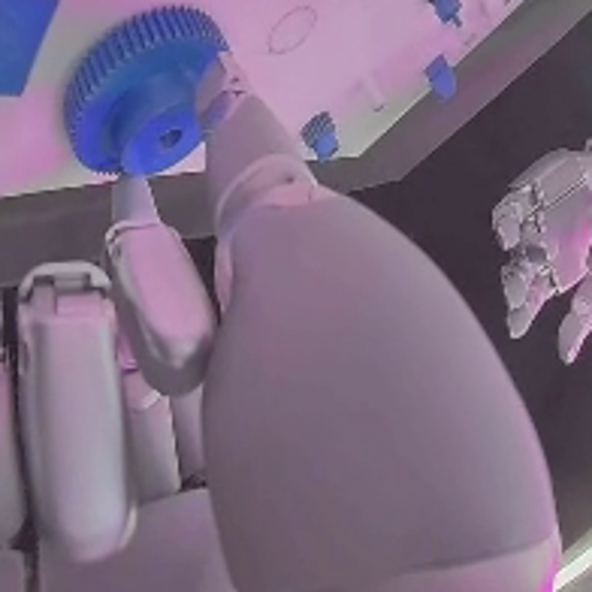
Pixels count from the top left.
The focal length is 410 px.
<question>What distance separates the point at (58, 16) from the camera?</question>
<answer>3.2 inches</answer>
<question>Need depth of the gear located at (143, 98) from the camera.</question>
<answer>4.2 inches</answer>
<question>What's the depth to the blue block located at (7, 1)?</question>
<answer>1.9 inches</answer>
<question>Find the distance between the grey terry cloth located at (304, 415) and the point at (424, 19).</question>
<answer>I can't see the grey terry cloth here.</answer>
